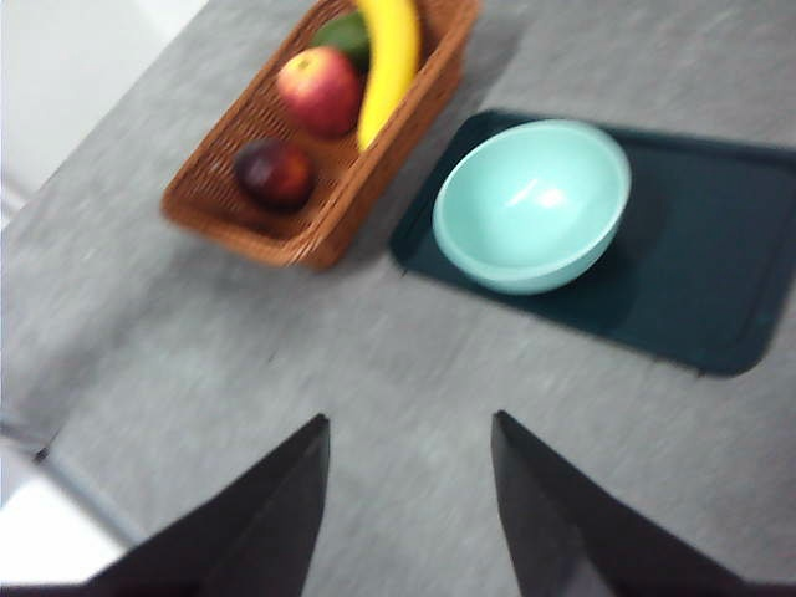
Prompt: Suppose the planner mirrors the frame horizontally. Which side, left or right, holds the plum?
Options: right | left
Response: right

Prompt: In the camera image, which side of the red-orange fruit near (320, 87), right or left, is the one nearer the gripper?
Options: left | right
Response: right

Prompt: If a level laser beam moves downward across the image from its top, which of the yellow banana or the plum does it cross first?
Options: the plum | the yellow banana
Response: the yellow banana

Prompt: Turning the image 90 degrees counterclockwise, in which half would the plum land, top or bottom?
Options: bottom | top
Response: bottom

